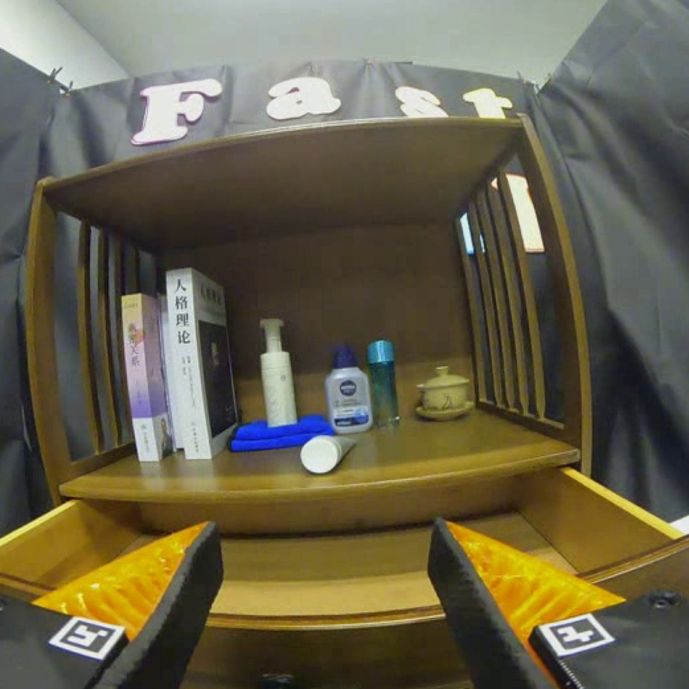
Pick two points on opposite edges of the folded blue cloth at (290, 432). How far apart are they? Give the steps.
Physical size ≈ 12.7 cm
Opposite edges: (233, 438), (331, 429)
Size in pixels = √((331 − 233)² + (438 − 429)²) = 98 px
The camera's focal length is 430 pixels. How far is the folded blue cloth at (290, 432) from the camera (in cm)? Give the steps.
Distance from the camera = focal length × physical size ÷ size in pixels = 430 × 12.7 ÷ 98 = 55.7 cm
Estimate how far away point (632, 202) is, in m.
0.935
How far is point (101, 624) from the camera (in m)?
0.066
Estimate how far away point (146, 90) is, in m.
1.100
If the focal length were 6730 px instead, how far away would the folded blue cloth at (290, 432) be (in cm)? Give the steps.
Distance from the camera = focal length × physical size ÷ size in pixels = 6730 × 12.7 ÷ 98 = 872.2 cm
